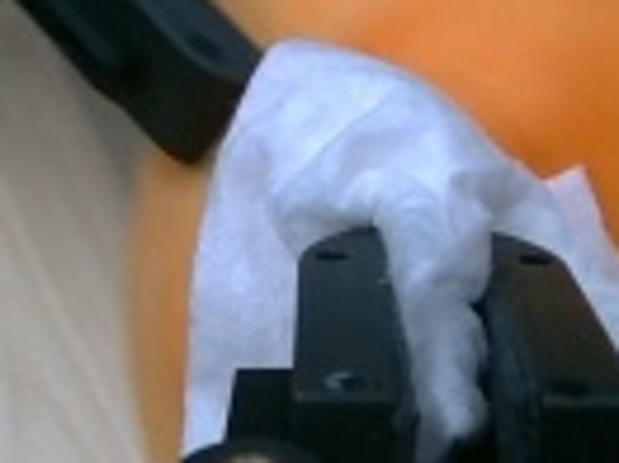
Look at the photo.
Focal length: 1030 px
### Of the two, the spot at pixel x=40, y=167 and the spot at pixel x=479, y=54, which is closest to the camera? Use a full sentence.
Of the two, the spot at pixel x=40, y=167 and the spot at pixel x=479, y=54, the one nearest the camera is the spot at pixel x=479, y=54.

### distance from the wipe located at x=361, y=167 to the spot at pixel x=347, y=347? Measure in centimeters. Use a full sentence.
The direct distance between the wipe located at x=361, y=167 and the spot at pixel x=347, y=347 works out to 2.6 cm.

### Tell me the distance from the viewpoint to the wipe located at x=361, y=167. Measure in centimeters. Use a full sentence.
Looking through the camera, the wipe located at x=361, y=167 is about 9.8 cm away.

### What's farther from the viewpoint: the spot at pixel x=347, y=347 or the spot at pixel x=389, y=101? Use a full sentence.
Of the pair the spot at pixel x=347, y=347 and the spot at pixel x=389, y=101, the one farther out is the spot at pixel x=389, y=101.

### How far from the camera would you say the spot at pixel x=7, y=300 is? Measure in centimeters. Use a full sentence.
The spot at pixel x=7, y=300 sits 23.6 cm from the camera.

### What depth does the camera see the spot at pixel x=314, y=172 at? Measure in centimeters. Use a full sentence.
The z-distance from the camera to the spot at pixel x=314, y=172 is 9.9 cm.

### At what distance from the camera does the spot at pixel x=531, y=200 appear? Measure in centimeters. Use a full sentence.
The spot at pixel x=531, y=200 has a depth from the camera of 10.1 cm.

